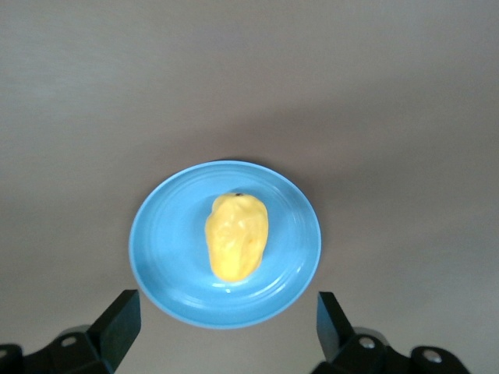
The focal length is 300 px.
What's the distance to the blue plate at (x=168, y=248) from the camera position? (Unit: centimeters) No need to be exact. 32cm
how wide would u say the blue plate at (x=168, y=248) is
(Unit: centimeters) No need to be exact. 19cm
